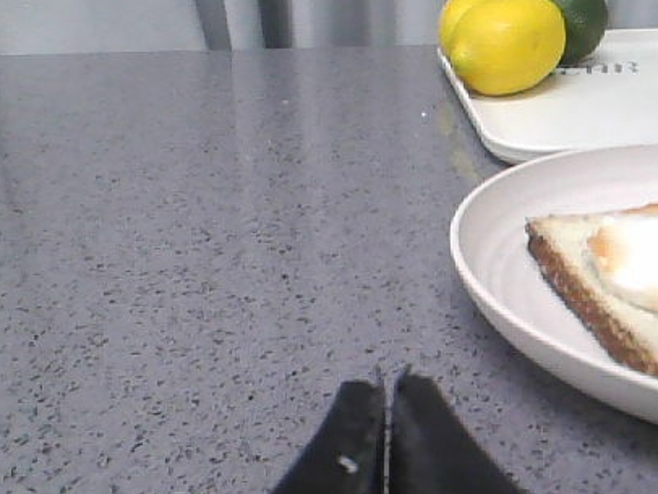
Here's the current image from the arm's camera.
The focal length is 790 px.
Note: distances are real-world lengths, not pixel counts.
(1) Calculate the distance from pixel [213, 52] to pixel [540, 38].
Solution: Approx. 29.2 cm
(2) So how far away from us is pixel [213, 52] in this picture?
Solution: Approx. 67.4 cm
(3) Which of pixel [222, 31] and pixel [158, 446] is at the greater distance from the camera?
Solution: Pixel [222, 31]
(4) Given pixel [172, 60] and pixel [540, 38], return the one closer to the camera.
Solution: Pixel [540, 38]
